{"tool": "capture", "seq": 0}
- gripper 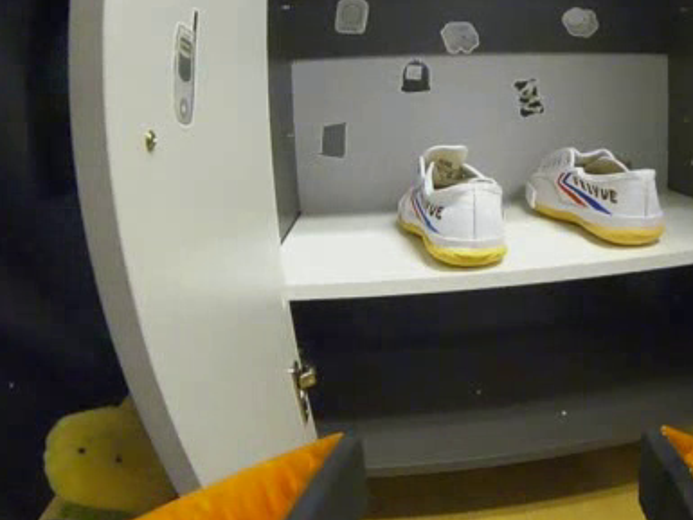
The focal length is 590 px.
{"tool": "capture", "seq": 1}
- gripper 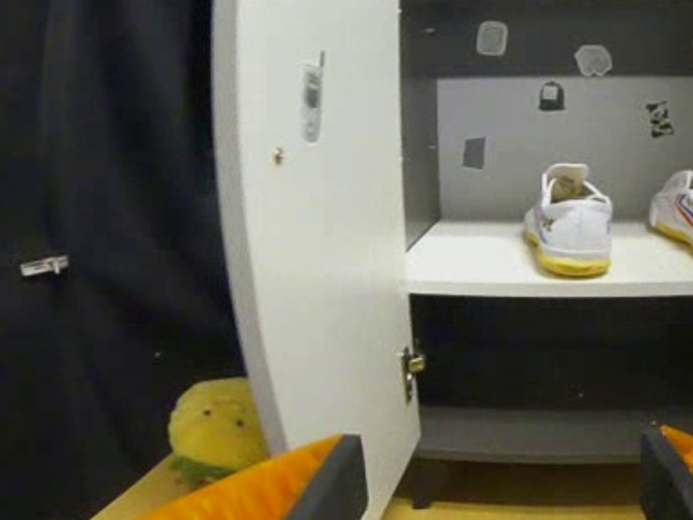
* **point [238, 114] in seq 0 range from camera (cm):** 33.6
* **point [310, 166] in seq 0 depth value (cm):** 70.6
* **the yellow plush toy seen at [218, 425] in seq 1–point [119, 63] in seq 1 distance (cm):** 71.3
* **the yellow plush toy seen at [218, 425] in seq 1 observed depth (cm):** 66.3
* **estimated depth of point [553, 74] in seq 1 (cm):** 66.5
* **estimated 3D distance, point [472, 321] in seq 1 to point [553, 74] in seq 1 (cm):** 39.3
